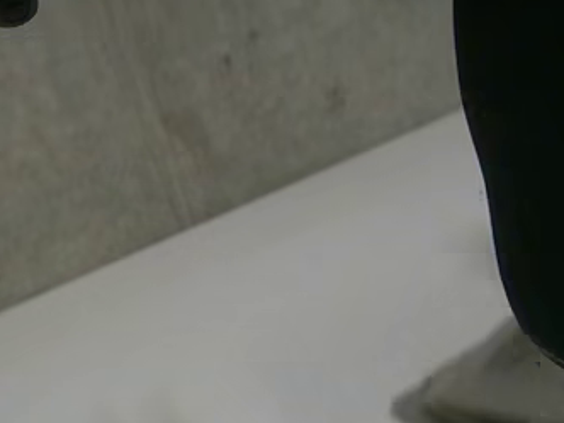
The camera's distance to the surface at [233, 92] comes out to 71.8 centimeters.
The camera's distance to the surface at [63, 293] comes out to 63.3 centimeters.
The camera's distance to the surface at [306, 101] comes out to 75.9 centimeters.
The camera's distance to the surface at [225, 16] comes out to 70.1 centimeters.
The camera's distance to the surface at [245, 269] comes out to 56.8 centimeters.
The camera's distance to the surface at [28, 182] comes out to 63.1 centimeters.
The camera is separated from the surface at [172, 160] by 69.6 centimeters.
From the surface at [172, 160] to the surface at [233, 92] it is 9.9 centimeters.
